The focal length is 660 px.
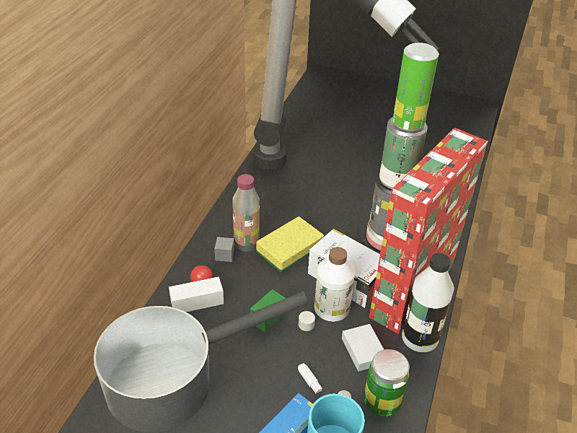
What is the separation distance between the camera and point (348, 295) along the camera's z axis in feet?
3.717

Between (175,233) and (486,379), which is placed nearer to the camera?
(175,233)

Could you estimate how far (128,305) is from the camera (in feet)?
5.257

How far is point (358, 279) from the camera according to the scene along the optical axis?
45.65 inches

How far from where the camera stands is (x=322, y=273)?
1111 mm

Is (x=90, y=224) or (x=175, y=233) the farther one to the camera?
(x=175, y=233)

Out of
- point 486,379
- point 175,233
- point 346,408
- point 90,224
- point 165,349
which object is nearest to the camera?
point 346,408

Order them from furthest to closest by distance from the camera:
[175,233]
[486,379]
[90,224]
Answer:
[486,379] > [175,233] > [90,224]

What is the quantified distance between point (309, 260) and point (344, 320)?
13.0 cm

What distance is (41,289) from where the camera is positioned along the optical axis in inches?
48.38

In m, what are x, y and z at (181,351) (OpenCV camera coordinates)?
(-0.179, 0.225, 1.104)

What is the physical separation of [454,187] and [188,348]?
0.507 m

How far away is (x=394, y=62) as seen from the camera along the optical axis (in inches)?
69.24

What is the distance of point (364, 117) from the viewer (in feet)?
5.413

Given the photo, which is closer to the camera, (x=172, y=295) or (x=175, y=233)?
(x=172, y=295)

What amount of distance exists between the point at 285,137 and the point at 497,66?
574 mm

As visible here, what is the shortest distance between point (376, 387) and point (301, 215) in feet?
1.569

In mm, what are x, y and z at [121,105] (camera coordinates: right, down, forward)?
(-338, -226, 1337)

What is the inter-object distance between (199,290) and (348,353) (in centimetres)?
28.2

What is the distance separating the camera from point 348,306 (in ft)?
3.797

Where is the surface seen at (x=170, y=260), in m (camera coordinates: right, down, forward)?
(-0.319, 0.118, 1.785)

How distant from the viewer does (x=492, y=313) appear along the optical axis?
84.87 inches

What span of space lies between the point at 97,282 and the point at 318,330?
54.4 cm
